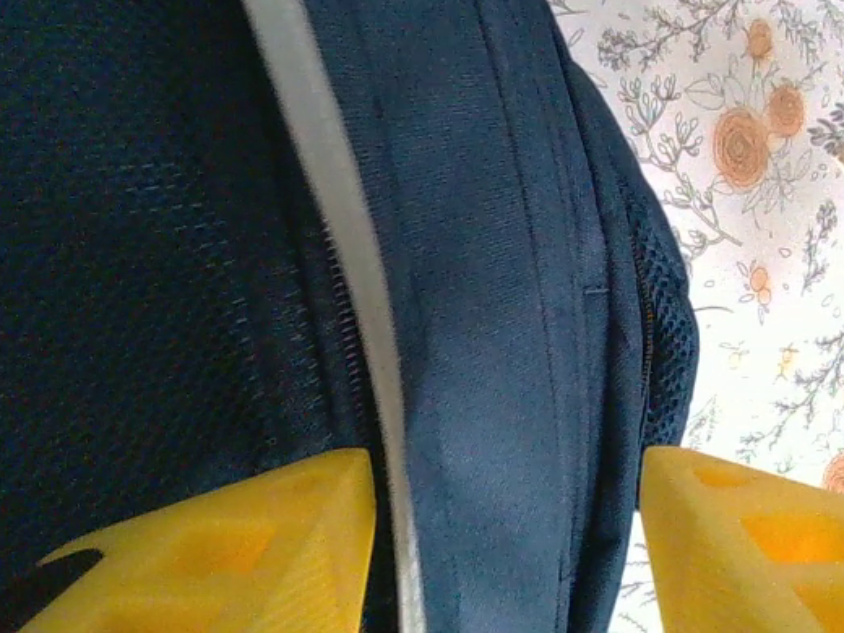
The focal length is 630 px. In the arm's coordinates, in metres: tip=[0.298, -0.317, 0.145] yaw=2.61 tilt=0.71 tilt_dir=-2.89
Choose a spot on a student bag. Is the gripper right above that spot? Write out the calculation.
Student bag: pixel (135, 260)
Spot straight below the gripper: (303, 364)
Gap right in the image ≈ -0.048 m
Gap up in the image ≈ 0.033 m
Image right, in the arm's axes = (cos(yaw), sin(yaw)) = (cos(2.61), sin(2.61)) = (-0.862, 0.507)
Image up, in the arm's axes = (-sin(yaw), cos(yaw)) = (-0.507, -0.862)
Move = gap right × image right + gap up × image up = -0.048 × (-0.862, 0.507) + 0.033 × (-0.507, -0.862) = (0.025, -0.053) m
Goal = tip + move = (0.298, -0.317) + (0.025, -0.053) = (0.323, -0.370) m
Distance to move = √(0.025² + (-0.053)²) = 0.059 m
Lined up (within 0.02 m)? 0.059 ≥ 0.02, so no
